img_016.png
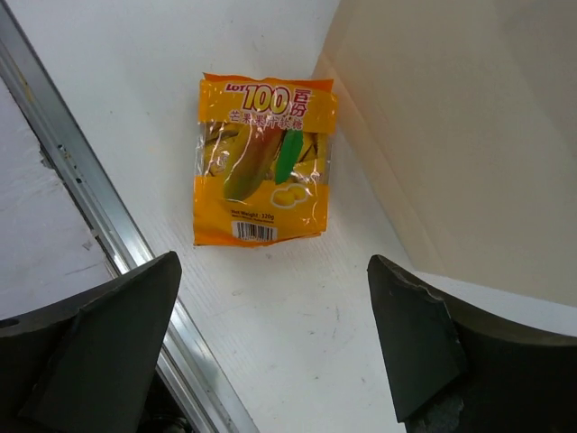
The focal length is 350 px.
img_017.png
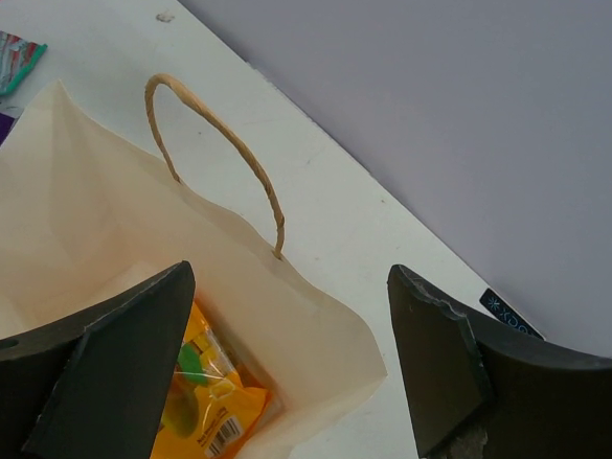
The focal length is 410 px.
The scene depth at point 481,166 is 21.1 inches.
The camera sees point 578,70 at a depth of 15.8 inches.
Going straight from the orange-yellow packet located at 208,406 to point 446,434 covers 14.2 inches.
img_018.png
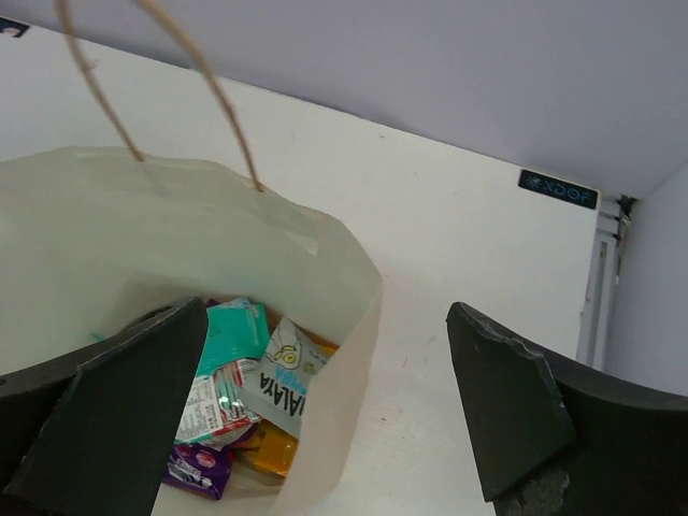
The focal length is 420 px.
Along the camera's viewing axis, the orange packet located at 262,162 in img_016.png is 13.1 inches out.
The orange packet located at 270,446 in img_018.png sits 15.7 inches from the camera.
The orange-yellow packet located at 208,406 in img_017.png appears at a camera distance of 15.9 inches.
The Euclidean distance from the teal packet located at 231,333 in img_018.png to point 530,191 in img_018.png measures 17.9 inches.
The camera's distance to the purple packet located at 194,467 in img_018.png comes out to 14.2 inches.
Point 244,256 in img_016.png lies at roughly 15.3 inches from the camera.
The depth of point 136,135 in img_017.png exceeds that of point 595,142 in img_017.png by 6.9 inches.
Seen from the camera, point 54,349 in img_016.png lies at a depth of 2.7 inches.
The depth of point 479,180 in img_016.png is 9.2 inches.
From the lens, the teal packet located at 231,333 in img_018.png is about 15.6 inches away.
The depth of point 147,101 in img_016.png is 14.9 inches.
